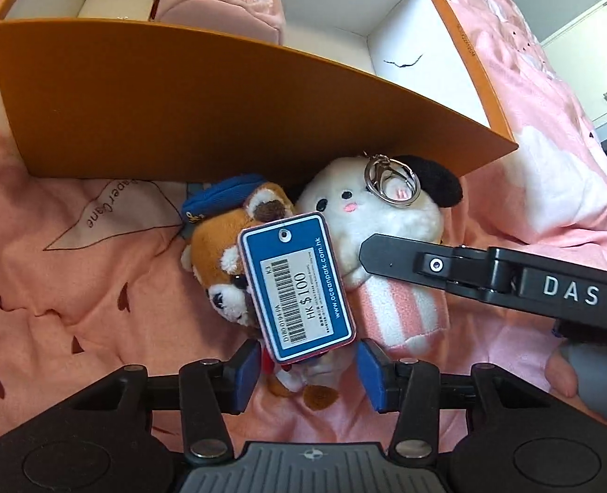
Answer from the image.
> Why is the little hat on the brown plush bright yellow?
The hat on the brown plush is actually blue, not yellow.
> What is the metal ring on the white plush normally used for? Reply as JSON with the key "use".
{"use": "holding keys or attaching the plush to a bag"}
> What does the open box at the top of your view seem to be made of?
Cardboard or stiff paperboard
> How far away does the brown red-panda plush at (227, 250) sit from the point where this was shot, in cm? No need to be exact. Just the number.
16
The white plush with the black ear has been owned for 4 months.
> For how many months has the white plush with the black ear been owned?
It has been owned for 4 months.
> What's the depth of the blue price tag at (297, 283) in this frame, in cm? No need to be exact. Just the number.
15
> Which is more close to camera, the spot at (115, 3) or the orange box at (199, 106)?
orange box
